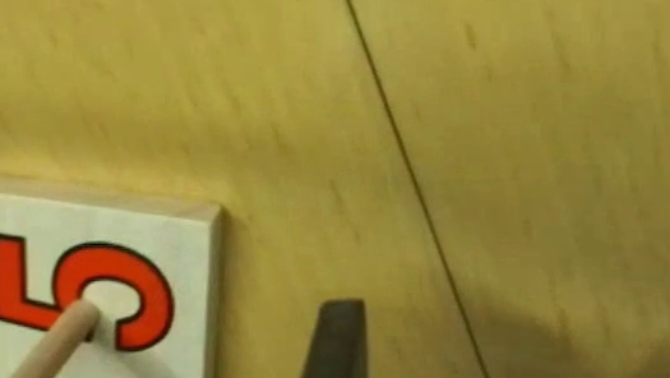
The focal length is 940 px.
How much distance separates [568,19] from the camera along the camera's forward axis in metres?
0.19

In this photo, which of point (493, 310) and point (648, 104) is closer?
point (648, 104)

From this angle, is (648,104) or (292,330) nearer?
(648,104)

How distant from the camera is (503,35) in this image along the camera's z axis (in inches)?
7.47

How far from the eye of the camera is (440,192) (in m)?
0.20

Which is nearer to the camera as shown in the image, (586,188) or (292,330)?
(586,188)

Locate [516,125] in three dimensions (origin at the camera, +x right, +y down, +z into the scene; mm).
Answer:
(38, -13, 195)

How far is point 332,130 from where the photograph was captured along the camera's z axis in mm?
202

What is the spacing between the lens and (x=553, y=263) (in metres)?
0.20

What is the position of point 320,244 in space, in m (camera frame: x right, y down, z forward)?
(-0.003, 0.013, 0.212)

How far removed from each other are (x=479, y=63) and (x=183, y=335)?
8.9 centimetres

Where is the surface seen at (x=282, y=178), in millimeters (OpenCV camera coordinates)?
(-11, -2, 208)

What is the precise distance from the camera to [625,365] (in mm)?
210

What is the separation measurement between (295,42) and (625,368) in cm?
10.5

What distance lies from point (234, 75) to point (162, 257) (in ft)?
0.14

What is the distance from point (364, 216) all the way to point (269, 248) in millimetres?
23

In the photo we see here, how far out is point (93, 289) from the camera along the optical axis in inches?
8.39

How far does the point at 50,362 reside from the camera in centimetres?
19.3

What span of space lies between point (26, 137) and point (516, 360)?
0.12m

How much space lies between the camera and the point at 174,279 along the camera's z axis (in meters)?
0.21

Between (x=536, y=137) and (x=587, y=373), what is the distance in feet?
0.19
